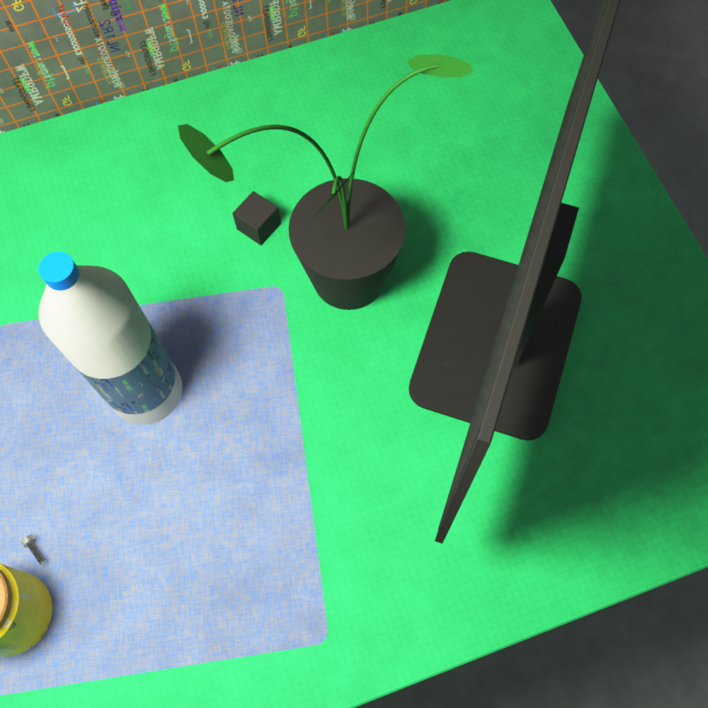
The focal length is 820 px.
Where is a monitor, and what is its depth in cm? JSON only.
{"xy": [484, 302], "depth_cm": 102.5}
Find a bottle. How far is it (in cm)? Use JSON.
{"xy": [107, 339], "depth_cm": 76.9}
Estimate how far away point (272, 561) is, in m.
0.918
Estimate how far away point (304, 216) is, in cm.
94.9
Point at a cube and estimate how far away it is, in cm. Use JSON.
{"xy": [257, 218], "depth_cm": 104.0}
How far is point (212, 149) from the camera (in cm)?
65.8
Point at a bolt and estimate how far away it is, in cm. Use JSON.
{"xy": [33, 548], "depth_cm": 91.7}
